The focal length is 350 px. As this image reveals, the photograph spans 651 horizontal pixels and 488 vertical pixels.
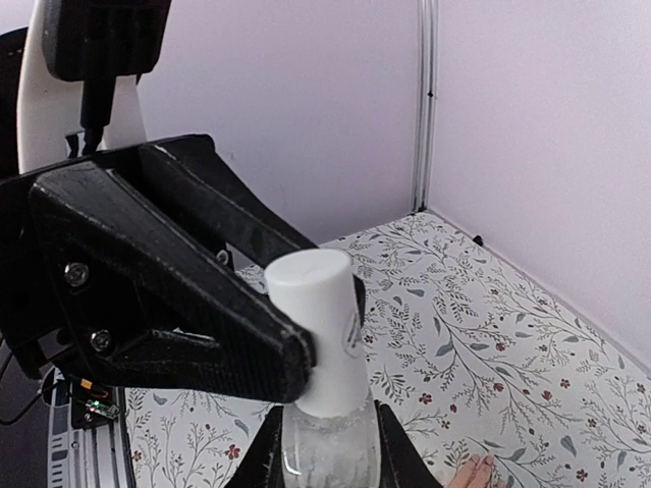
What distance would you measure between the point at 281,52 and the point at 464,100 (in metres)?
0.378

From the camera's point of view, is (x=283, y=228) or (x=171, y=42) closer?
(x=283, y=228)

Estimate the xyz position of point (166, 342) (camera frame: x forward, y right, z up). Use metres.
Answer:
(0.077, -0.039, -0.024)

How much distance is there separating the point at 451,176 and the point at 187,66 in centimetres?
59.2

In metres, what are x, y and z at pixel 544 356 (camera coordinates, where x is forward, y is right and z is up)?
(0.432, 0.329, -0.169)

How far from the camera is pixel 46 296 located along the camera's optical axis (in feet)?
0.255

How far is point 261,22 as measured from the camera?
0.509 meters

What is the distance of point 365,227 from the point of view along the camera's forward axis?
0.834m

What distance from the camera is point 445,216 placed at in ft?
2.626

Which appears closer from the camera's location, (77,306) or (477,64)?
(77,306)

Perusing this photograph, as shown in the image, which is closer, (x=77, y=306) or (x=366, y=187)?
(x=77, y=306)

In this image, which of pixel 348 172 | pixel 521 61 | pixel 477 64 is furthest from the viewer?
pixel 348 172

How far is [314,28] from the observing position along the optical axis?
553 mm

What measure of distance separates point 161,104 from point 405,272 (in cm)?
52.3

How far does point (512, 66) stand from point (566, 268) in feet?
1.231

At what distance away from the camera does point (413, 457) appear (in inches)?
2.53

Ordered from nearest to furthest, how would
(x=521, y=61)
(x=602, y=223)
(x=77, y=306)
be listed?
(x=77, y=306)
(x=602, y=223)
(x=521, y=61)

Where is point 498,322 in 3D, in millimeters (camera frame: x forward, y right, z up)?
(499, 277, -126)

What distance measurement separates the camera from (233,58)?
0.522 meters

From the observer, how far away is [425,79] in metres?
0.691

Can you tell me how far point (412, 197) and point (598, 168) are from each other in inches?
19.06

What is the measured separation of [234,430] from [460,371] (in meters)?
0.309

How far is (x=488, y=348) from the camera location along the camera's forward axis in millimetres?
459
